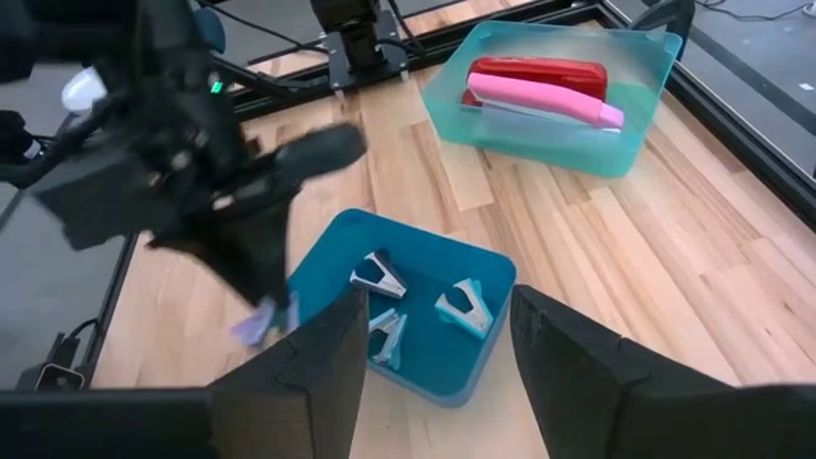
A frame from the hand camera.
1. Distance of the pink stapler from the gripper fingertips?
About 401mm
